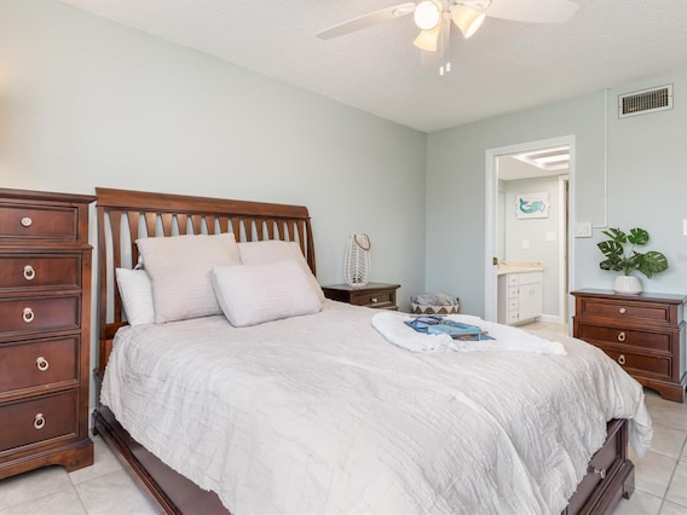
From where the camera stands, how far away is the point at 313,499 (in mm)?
799

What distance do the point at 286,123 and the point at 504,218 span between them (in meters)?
4.70

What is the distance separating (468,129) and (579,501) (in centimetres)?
390

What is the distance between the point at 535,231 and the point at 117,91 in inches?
233

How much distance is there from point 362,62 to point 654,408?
10.6 feet

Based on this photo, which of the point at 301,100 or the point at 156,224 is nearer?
the point at 156,224

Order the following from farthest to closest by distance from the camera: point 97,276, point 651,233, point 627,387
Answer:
point 651,233
point 97,276
point 627,387

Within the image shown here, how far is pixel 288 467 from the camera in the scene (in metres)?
0.88

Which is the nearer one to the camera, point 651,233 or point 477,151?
point 651,233

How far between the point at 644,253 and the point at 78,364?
4.11 m

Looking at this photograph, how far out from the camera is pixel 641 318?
10.3 ft

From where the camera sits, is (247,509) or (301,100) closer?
(247,509)

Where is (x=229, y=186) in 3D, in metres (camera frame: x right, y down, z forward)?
(-0.87, -0.54, 3.01)

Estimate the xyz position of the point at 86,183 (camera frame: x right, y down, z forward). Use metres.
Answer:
(-1.52, -0.44, 2.33)

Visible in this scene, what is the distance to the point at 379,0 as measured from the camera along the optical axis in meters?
2.22

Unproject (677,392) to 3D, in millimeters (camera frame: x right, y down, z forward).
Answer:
(2405, 971, 2952)

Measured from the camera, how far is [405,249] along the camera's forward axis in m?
4.63

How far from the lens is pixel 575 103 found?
12.3 feet

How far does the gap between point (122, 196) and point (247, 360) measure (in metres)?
1.59

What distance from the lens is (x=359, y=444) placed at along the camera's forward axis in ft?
2.75

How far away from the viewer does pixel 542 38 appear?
2648mm

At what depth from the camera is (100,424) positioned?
2.18 metres

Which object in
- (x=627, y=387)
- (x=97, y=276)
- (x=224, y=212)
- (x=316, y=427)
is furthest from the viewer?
(x=224, y=212)
